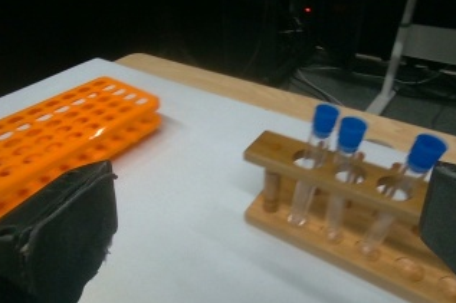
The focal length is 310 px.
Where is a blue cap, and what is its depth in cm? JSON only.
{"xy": [429, 147], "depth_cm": 17.2}
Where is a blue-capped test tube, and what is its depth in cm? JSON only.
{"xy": [325, 112], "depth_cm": 20.3}
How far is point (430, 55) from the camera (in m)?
1.46
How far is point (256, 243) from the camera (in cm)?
27.4
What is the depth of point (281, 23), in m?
1.78
